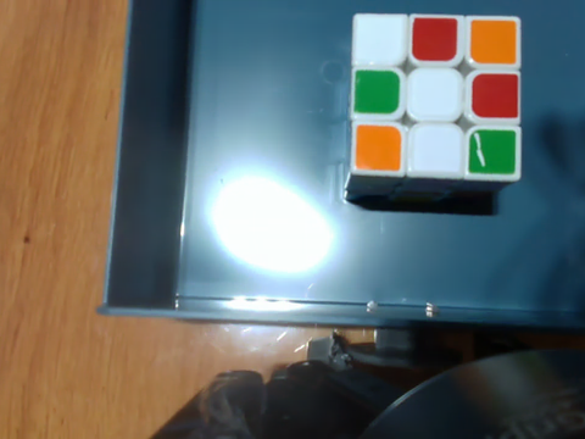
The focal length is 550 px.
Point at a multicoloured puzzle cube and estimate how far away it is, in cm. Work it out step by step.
Location: (435, 87)
Endpoints: (350, 106), (521, 106)
Size in the image = 521 - 350 = 171 px
True size: about 5.5 cm
Distance from the camera = focal length * true size / size in the image = 550 * 5.5 / 171 = 17.7 cm
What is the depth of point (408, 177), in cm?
17.9
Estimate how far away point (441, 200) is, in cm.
23.4
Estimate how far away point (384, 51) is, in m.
0.181
